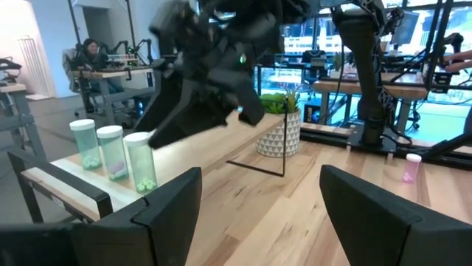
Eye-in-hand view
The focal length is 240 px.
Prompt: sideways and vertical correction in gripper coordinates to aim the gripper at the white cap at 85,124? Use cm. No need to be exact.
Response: 20 cm left and 3 cm down.

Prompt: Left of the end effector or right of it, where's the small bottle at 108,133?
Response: Left.

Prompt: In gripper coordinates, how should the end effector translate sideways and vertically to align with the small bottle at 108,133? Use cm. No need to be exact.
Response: 16 cm left and 3 cm down.

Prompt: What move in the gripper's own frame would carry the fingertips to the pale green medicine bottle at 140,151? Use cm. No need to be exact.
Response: 11 cm left, 4 cm down and 13 cm forward.

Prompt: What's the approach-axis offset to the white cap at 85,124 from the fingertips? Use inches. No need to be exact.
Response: ~7 in.

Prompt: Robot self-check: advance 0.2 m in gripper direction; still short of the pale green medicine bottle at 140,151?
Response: No.

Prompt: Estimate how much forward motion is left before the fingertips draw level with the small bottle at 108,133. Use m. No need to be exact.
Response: ~0.15 m.

